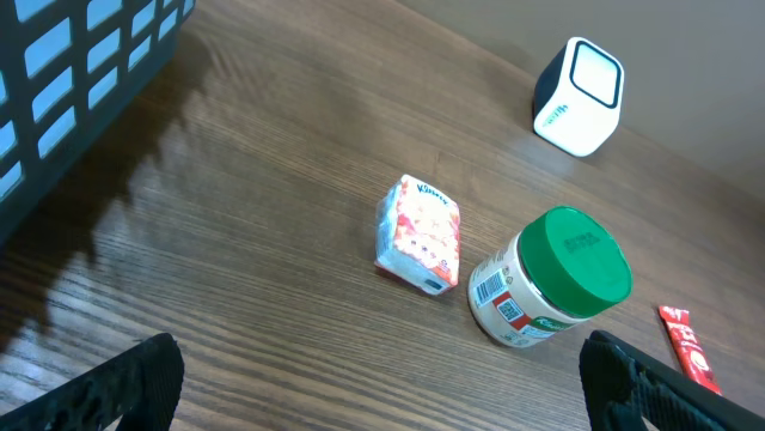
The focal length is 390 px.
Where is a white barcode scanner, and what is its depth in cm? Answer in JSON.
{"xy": [580, 84], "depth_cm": 45.2}
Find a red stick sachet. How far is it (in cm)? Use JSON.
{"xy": [675, 316], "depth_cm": 36.7}
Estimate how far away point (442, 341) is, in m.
0.253
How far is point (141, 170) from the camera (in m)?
0.234
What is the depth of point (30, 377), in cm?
16.0
